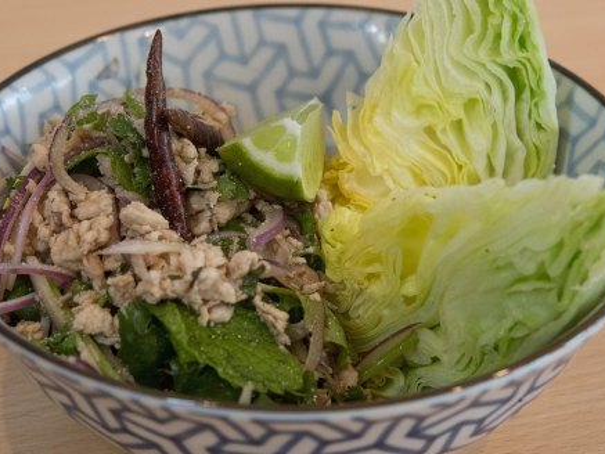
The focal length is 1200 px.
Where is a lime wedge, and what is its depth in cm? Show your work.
Position in the image: (281, 152)
Edge pixels: (236, 173), (323, 133)
Size in pixels = sqrt((323 - 236)^2 + (173 - 133)^2) = 96 px
True size ≈ 3.0 cm
Depth = focal length * true size / size in pixels = 1200 * 3.0 / 96 = 37.5 cm
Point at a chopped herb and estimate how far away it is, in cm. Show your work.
Position in the image: (233, 348)
Edge pixels: (150, 307), (303, 381)
Size in pixels = sqrt((303 - 150)^2 + (381 - 307)^2) = 170 px
True size ≈ 4.6 cm
Depth = focal length * true size / size in pixels = 1200 * 4.6 / 170 = 32.5 cm
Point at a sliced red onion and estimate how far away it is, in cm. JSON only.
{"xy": [7, 229], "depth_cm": 36.0}
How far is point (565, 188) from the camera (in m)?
0.31
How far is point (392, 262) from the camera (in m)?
0.35
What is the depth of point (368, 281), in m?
0.36
